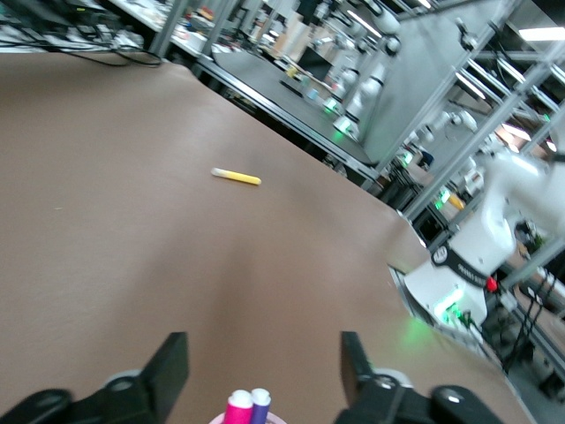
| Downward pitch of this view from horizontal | 22° |
